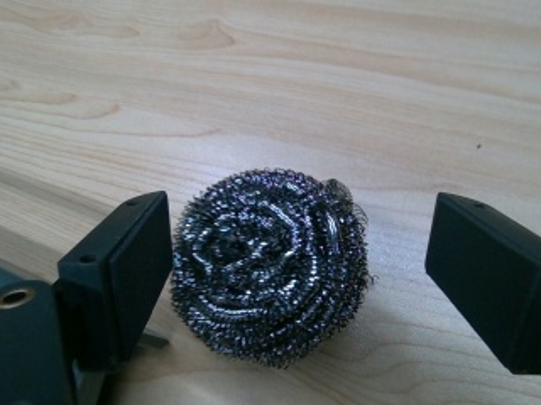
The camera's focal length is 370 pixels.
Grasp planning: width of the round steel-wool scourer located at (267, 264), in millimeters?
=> Something like 57 mm.
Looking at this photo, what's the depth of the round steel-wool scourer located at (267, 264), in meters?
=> The camera is 0.11 m from the round steel-wool scourer located at (267, 264).
